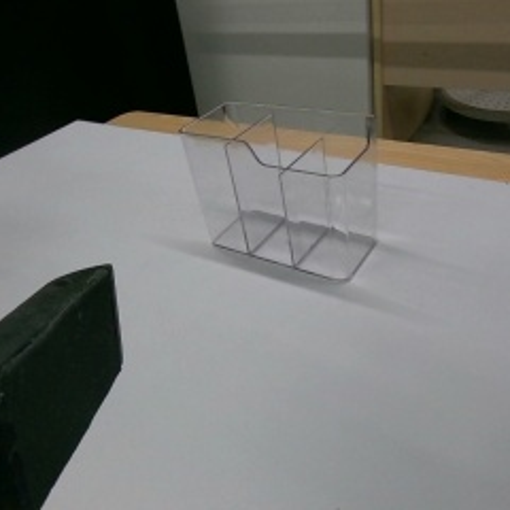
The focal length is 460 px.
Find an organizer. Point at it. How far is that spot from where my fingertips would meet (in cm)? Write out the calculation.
Where the fingertips would meet: at (315, 281), depth ≈ 11.2 cm
Organizer: at (287, 192), depth ≈ 30.2 cm
Forward = object depth - fingertip depth = 30.2 - 11.2 = 19.0 cm
Right of the fingertips ≈ -0.3 cm
Down from the fingertips ≈ -4.7 cm
Distance = √(forward² + right² + down²) = √(19.0² + (-0.3)² + (-4.7)²) = 19.6 cm
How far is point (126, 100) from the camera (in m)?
1.681
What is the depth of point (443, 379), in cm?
25.3
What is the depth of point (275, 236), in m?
0.337
